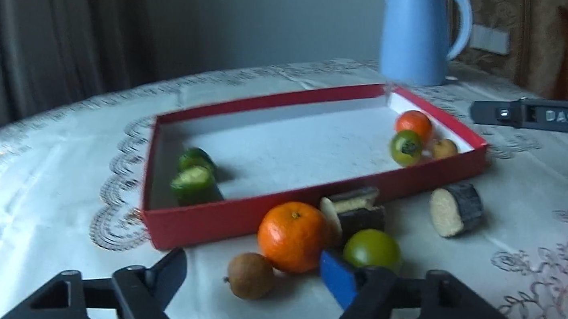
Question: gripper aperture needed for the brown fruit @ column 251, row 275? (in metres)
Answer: 0.025 metres

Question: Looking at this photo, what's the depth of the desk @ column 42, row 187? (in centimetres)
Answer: 27.7 centimetres

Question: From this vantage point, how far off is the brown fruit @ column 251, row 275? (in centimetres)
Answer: 14.9 centimetres

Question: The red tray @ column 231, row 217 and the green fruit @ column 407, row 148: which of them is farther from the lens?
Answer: the green fruit

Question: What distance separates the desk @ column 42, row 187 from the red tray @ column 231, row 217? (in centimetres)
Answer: 24.3 centimetres

